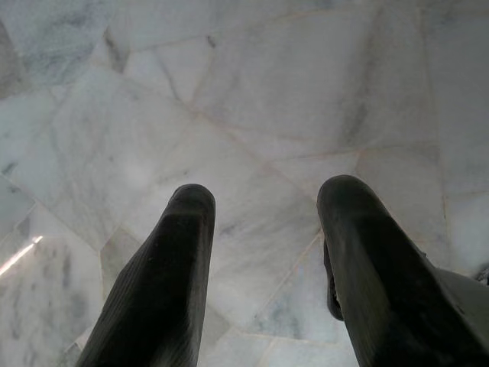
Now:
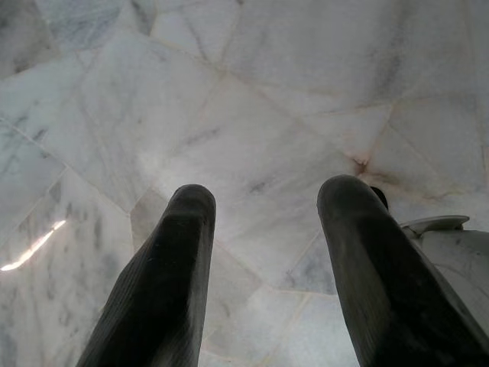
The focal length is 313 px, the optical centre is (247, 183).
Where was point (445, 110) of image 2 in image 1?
[409, 160]
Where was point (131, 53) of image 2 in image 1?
[103, 91]
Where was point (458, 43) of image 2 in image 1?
[421, 96]
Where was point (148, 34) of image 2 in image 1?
[121, 72]
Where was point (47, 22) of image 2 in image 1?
[20, 55]
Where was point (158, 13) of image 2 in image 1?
[131, 51]
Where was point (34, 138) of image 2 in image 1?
[4, 172]
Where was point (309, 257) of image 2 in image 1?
[276, 301]
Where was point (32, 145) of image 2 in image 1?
[1, 179]
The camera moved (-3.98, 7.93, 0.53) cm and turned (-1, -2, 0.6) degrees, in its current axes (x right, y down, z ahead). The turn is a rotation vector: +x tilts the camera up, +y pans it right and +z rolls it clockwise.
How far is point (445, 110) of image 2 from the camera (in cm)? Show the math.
Match in image 1: (409, 160)
Lens distortion: small
Without the rotation = (409, 160) rotated by (1, 2, -0.6) degrees = (423, 152)
Parallax in y = 152 - 110 = 42 px
Pixels from centre = 152 - 183 = -31 px
Depth = (focal length * move down - pixels from centre * move ahead) / parallax = (313 * 7.93 - (-31) * 0.53) / 42 = (2482.09 - (-16.43)) / 42 = 2498.52 / 42 = 59.5 cm
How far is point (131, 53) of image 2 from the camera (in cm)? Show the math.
Match in image 1: (103, 91)
Lens distortion: small
Without the rotation = (103, 91) rotated by (1, 2, -0.6) degrees = (114, 88)
Parallax in y = 88 - 53 = 35 px
Pixels from centre = 88 - 183 = -95 px
Depth = (focal length * move down - pixels from centre * move ahead) / parallax = (313 * 7.93 - (-95) * 0.53) / 35 = (2482.09 - (-50.35)) / 35 = 2532.44 / 35 = 72.4 cm
